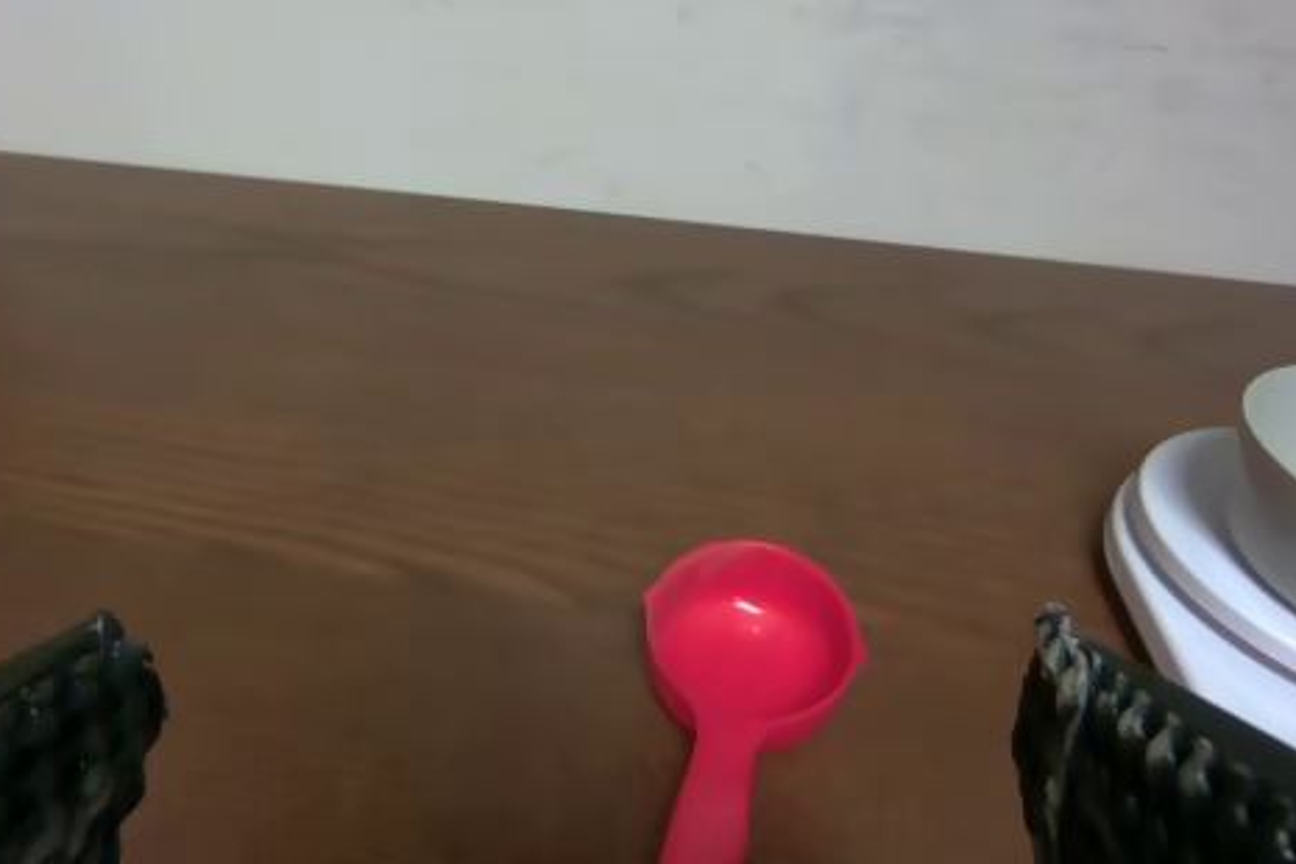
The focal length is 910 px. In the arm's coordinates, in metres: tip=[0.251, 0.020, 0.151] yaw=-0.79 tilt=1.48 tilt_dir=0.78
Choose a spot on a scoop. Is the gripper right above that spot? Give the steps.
Scoop: pixel (751, 628)
Spot straight below the gripper: below the picture
Offset right in the picture ≈ 0.062 m
Offset up in the picture ≈ 0.150 m
Picture right, in the arm's axes = (cos(yaw), sin(yaw)) = (cos(-0.79), sin(-0.79)) = (0.704, -0.710)
Picture up, in the arm's axes = (-sin(yaw), cos(yaw)) = (0.710, 0.704)
Move = offset right × picture right + offset up × picture up = 0.062 × (0.704, -0.710) + 0.150 × (0.710, 0.704) = (0.150, 0.062) m
Goal = tip + move = (0.251, 0.020) + (0.150, 0.062) = (0.401, 0.082) m
Distance to move = √(0.150² + 0.062²) = 0.162 m
Lined up (within 0.02 m)? 0.162 ≥ 0.02, so no
